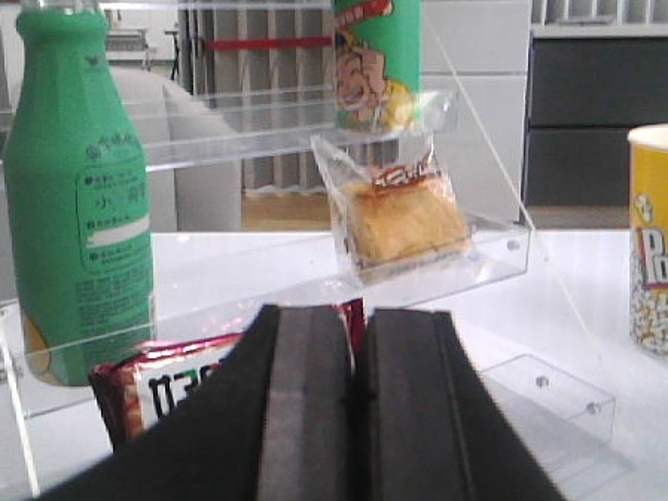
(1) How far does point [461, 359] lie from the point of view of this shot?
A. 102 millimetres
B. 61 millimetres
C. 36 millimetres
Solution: A. 102 millimetres
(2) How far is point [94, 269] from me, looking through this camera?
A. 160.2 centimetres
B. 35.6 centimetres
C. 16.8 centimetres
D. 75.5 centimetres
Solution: B. 35.6 centimetres
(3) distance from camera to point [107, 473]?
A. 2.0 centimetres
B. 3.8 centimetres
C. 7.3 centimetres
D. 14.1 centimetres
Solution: C. 7.3 centimetres
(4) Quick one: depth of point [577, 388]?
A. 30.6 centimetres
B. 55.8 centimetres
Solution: B. 55.8 centimetres
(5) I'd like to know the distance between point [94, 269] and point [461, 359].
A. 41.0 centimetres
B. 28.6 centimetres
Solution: B. 28.6 centimetres
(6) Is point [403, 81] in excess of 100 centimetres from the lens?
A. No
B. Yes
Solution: A. No
